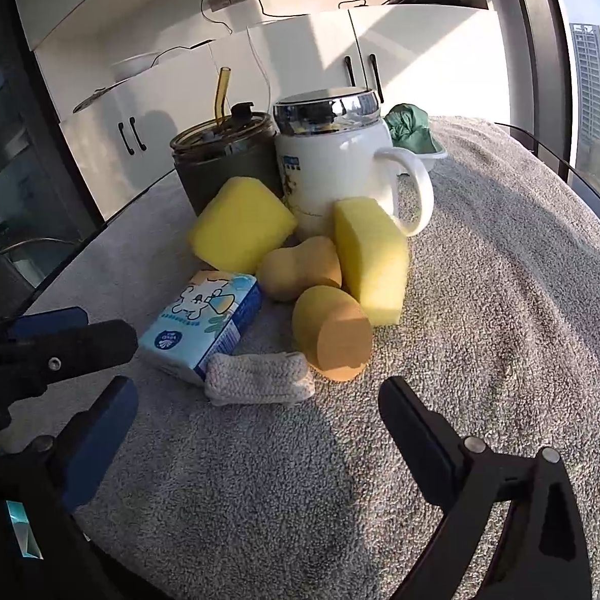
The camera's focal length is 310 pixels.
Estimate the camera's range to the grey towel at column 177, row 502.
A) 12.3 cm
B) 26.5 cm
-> A
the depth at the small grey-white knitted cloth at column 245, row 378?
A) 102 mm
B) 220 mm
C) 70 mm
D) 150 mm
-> D
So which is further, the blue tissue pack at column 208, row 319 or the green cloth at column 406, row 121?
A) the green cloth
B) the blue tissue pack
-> A
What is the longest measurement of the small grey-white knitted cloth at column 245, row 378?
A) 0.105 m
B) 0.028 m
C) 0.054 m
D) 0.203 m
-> C
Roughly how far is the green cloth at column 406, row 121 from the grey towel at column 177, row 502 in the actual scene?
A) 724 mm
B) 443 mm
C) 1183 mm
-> B
